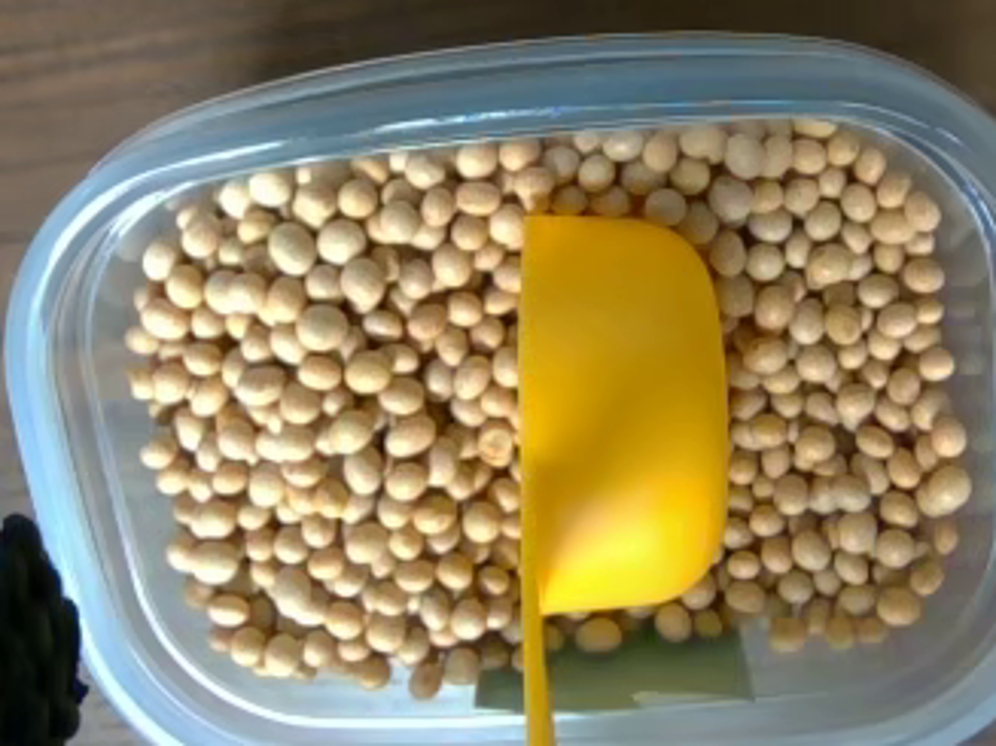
Question: Looking at this frame, how far are the fingertips from the beans at (321, 394)?
Answer: 7.6 centimeters

